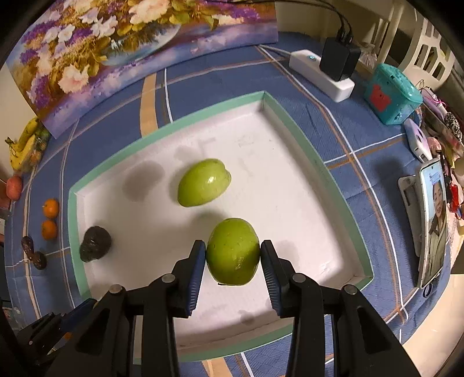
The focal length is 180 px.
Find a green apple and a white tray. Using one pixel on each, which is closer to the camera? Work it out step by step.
Green apple: pixel (232, 250), depth ≈ 10.5 cm
White tray: pixel (282, 189), depth ≈ 17.1 cm
Compare the depths: 10.5 < 17.1
Closer to the camera: green apple
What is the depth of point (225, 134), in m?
0.197
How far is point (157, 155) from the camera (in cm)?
19.8
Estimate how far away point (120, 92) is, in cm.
26.4
